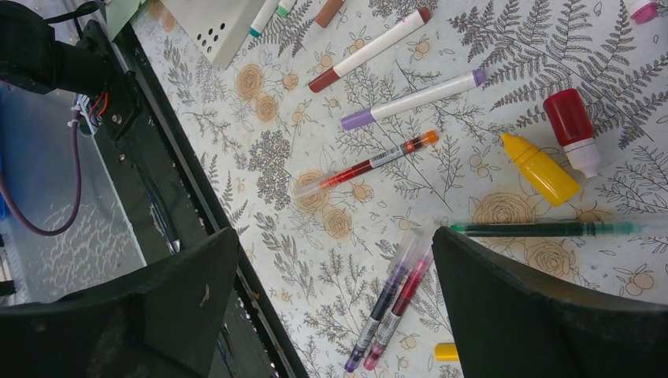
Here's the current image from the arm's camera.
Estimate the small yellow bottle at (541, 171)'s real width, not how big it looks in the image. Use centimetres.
2.0 centimeters.

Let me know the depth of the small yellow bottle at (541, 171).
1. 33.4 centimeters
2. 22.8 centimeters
2

